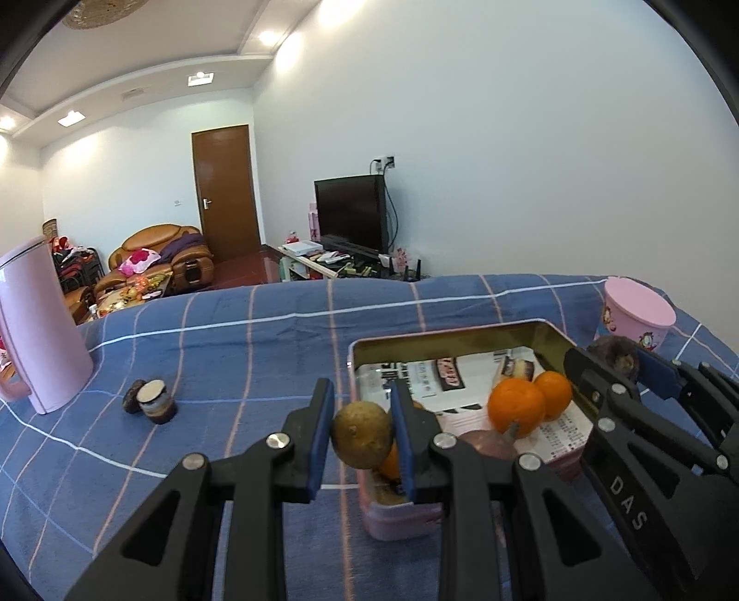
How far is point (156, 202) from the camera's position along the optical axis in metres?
2.974

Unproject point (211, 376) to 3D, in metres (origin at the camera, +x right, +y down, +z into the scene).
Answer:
(-0.155, 0.062, 0.259)

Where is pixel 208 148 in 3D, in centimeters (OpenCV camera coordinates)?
(-222.1, -243.8, 315.2)

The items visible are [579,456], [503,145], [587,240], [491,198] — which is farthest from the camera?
[491,198]

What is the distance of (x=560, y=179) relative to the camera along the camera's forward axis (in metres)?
0.741

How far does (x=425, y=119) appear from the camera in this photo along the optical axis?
1.141 metres

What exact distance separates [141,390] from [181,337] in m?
0.090

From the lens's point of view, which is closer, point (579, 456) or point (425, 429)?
point (425, 429)

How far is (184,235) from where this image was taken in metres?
2.974

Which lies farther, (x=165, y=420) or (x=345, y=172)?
(x=345, y=172)

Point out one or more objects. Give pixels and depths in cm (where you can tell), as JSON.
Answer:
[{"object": "purplish fruit", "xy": [487, 438]}, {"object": "bench", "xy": [259, 342], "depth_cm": 27.7}, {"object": "small yellow-brown fruit", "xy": [361, 435], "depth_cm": 9.5}, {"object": "pink tin", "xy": [443, 334], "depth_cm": 24.3}, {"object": "small jar", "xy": [156, 402], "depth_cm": 19.8}, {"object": "pink kettle", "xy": [39, 328]}]

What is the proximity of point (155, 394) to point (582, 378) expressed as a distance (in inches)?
12.16

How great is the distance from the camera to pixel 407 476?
71 mm

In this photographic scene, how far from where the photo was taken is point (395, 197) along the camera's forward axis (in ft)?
4.963

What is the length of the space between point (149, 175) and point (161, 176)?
0.191 meters

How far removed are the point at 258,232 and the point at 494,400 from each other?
14.475ft

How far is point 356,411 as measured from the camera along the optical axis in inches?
3.94

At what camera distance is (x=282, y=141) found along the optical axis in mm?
2627
